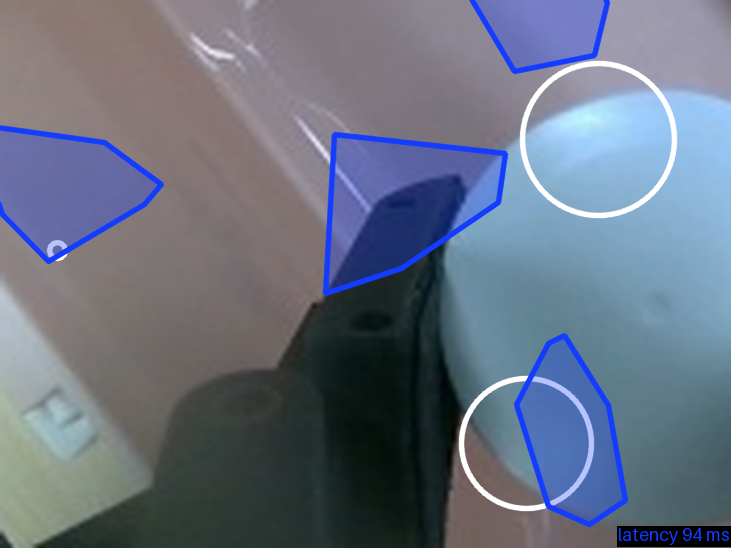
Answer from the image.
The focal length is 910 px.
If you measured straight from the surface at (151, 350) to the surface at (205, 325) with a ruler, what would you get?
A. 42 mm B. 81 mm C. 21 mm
C
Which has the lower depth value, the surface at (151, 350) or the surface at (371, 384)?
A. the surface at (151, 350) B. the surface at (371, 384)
B
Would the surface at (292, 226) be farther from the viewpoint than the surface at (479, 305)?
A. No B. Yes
B
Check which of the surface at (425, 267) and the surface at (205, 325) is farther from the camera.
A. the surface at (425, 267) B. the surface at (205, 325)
B
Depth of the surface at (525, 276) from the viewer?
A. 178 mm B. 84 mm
B
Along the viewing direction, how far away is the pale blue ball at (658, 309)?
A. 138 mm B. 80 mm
B
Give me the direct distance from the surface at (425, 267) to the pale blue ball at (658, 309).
22 mm.
